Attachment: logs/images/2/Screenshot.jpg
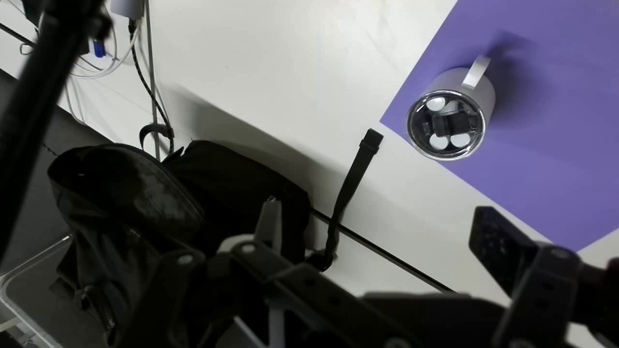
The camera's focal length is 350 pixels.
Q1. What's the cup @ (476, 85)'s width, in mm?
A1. Approx. 76 millimetres

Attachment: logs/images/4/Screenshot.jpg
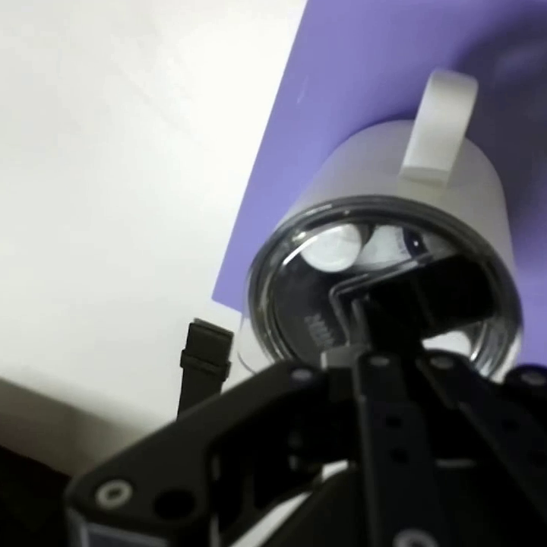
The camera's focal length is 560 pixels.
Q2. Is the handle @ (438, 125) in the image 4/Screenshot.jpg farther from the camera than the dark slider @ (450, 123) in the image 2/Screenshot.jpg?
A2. Nope

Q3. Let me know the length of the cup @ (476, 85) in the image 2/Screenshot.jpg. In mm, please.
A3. Approx. 115 millimetres

